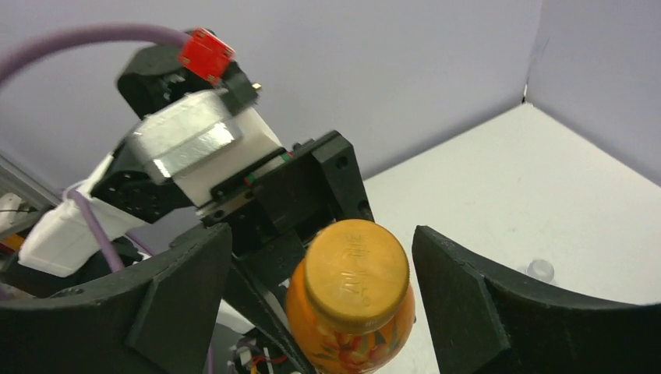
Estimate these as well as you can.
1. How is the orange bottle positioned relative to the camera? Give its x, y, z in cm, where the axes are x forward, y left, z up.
[11.0, -0.7, -3.9]
